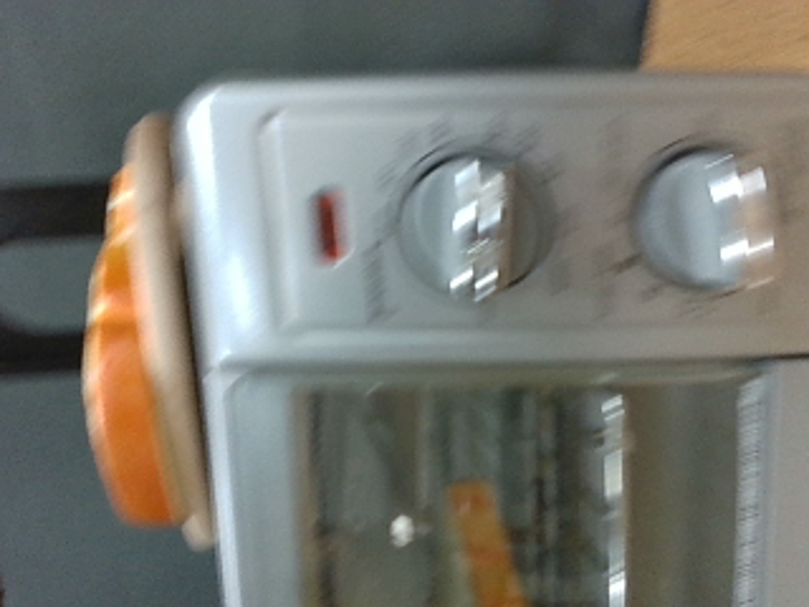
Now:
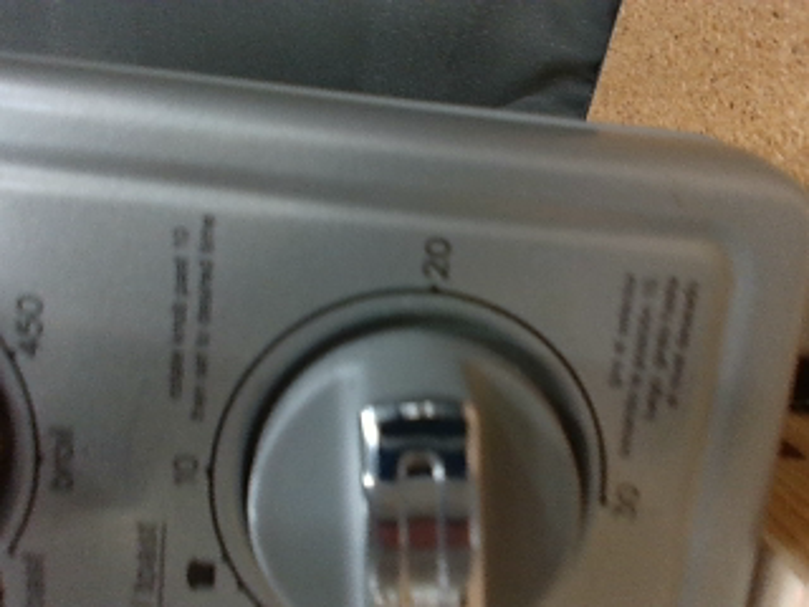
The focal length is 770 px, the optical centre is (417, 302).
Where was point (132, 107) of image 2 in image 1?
[587, 78]
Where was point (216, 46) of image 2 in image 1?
hidden
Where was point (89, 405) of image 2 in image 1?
[577, 200]
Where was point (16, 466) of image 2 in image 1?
[550, 229]
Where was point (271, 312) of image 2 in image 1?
[645, 151]
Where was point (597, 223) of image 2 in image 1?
[768, 98]
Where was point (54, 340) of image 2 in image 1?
[564, 174]
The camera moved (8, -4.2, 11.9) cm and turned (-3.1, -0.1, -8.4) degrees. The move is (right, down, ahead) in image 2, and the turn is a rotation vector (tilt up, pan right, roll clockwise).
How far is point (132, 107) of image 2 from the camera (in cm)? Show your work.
In image 1: (587, 78)
Lens distortion: small
Corrected for the turn = (587, 78) rotated by (3.1, 0.1, 8.4) degrees = (626, 60)
Disparity in x = 626 − 132 = 494 px
Pixels from centre = 626 − 417 = 209 px
Depth = (focal length × move right − pixels from centre × move ahead) / disparity = (770 × 8 − 209 × 11.9) / 494 = (6160 − 2487.1) / 494 = 3672.9 / 494 = 7.4 cm
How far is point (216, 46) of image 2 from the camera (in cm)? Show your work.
In image 1: hidden, so can't triangulate
Depth by eye ≈ 32.7 cm
